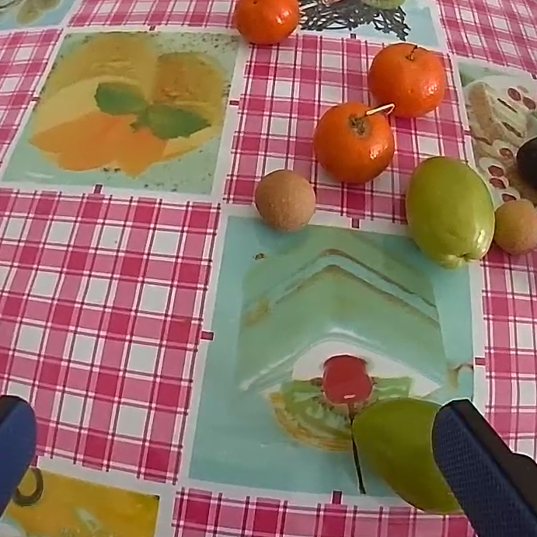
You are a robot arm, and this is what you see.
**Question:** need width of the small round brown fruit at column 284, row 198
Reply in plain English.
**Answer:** Best guess: 2.5 centimeters.

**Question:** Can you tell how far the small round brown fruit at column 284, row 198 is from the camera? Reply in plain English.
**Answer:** About 19.5 centimeters.

